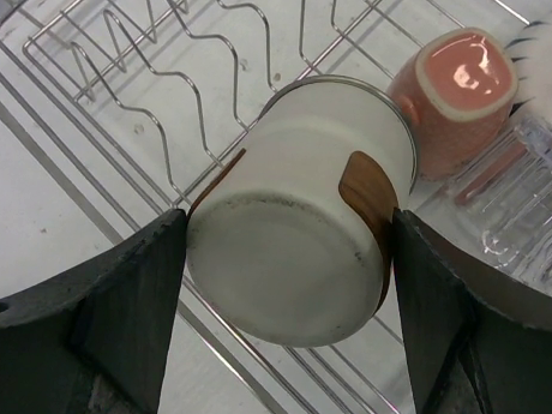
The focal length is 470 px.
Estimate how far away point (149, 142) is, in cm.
33.8
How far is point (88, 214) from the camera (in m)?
0.33
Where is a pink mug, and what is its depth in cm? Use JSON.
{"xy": [454, 91], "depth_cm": 20.8}
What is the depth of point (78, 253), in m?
0.32
